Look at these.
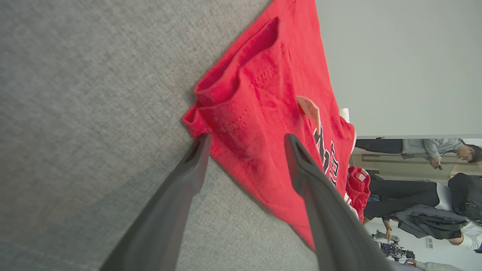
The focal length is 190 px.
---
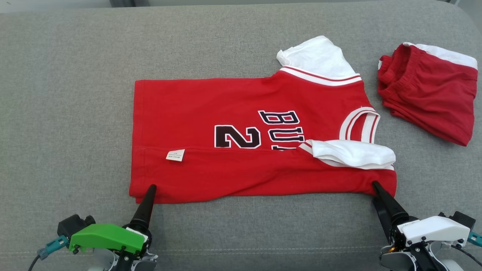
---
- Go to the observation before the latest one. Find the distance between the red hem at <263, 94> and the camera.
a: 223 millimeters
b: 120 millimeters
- b
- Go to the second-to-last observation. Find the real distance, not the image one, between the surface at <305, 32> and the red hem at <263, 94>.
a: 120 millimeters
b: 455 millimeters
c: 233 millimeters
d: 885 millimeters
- a
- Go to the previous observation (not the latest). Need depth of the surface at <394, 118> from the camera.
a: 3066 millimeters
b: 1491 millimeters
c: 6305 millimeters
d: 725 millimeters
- d
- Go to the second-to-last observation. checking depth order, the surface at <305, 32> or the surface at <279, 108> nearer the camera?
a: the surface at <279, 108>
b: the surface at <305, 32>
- a
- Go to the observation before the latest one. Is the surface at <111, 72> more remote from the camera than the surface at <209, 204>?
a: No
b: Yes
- a
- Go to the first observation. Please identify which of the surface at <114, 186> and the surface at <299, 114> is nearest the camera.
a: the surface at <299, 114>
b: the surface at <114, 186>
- b
